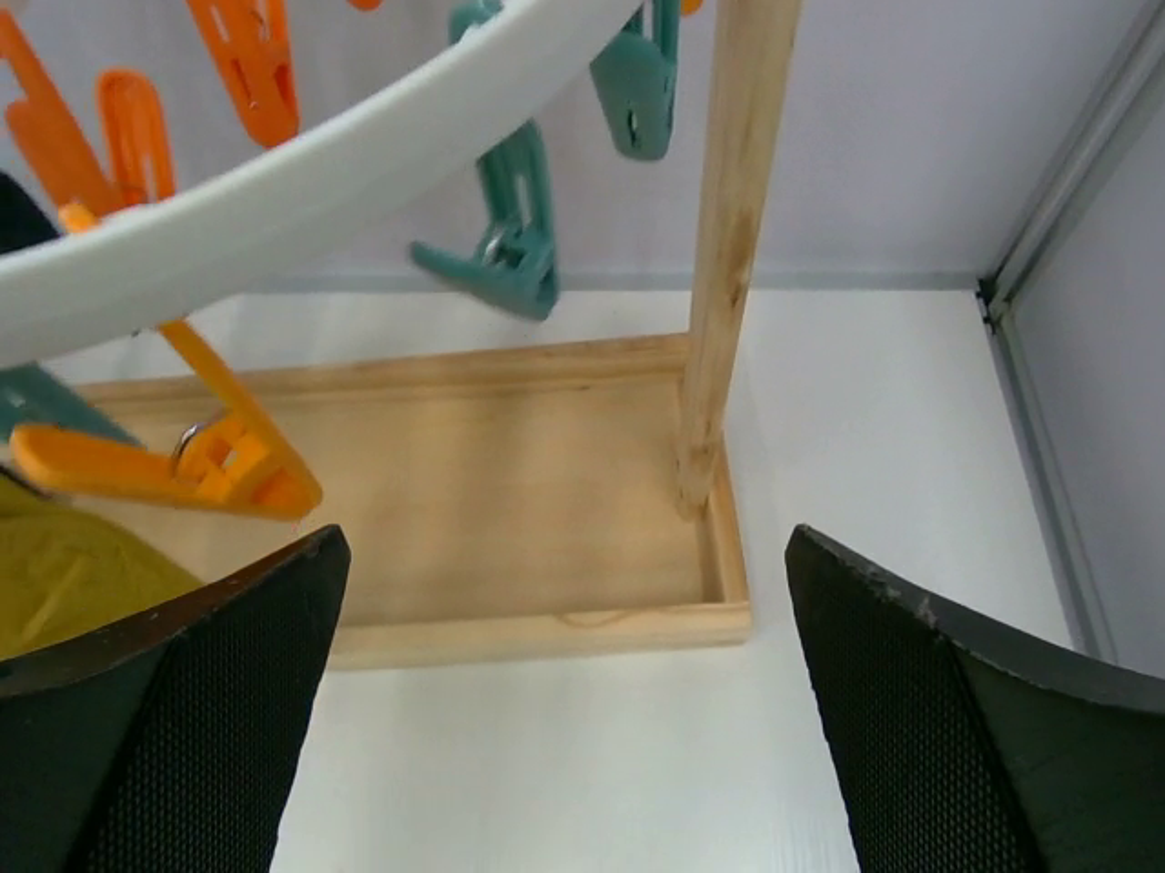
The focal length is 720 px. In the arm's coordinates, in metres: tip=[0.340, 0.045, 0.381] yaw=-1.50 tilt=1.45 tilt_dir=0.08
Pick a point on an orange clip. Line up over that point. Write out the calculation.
Orange clip: pixel (244, 37)
Going straight down, the gripper lands at: (616, 784)
Offset right in the image ≈ -0.082 m
Offset up in the image ≈ 0.128 m
Image right, in the arm's axes = (cos(yaw), sin(yaw)) = (cos(-1.50), sin(-1.50)) = (0.071, -0.997)
Image up, in the arm's axes = (-sin(yaw), cos(yaw)) = (0.997, 0.071)
Move = offset right · image right + offset up · image up = -0.082 · (0.071, -0.997) + 0.128 · (0.997, 0.071) = (0.122, 0.091) m
Target = tip + move = (0.340, 0.045) + (0.122, 0.091) = (0.462, 0.136) m
Distance to move = √(0.122² + 0.091²) = 0.152 m
Lined up already (within 0.02 m)? 0.152 ≥ 0.02, so no
